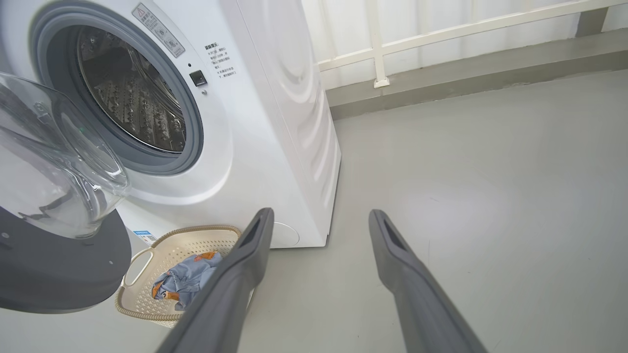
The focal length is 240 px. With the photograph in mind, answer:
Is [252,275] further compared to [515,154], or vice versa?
[515,154]

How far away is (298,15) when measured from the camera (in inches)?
22.53

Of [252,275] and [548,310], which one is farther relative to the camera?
[548,310]

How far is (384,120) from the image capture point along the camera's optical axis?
3.427 ft

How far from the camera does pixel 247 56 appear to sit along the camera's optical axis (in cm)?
35.2

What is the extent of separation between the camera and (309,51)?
0.646 metres

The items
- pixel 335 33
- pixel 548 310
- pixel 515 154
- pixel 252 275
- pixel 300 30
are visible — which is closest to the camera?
pixel 252 275

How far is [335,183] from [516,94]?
77.8 centimetres

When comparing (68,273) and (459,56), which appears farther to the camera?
(459,56)

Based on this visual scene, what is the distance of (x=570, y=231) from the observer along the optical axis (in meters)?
0.461

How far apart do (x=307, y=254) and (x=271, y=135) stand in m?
0.344

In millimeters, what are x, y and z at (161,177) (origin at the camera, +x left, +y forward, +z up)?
(355, 558, -3)

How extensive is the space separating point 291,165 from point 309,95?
24.0 cm

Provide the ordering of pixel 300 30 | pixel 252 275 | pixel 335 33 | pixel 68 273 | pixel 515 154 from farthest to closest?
pixel 335 33 > pixel 515 154 > pixel 300 30 > pixel 68 273 > pixel 252 275

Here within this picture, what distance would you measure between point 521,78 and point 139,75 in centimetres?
131.5

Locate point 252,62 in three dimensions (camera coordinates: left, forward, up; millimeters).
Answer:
(94, 364, 172)

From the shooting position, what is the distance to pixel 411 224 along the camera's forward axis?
23.44 inches

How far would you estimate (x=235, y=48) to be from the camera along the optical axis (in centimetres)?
33.3

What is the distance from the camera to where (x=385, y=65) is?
1229 mm

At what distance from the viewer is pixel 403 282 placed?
0.073 m

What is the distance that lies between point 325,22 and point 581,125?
39.13 inches

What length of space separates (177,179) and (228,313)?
1.876 feet

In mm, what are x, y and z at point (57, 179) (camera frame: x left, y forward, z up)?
(336, 301, -5)
